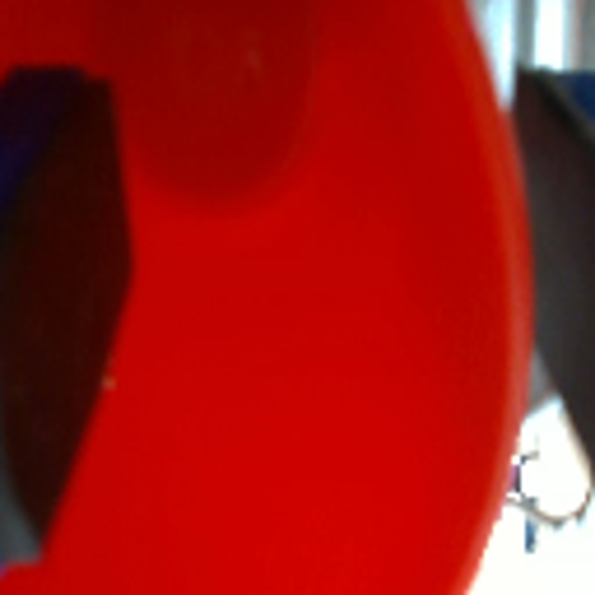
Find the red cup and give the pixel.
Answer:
[304,304]

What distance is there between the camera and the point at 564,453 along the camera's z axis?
0.881 ft
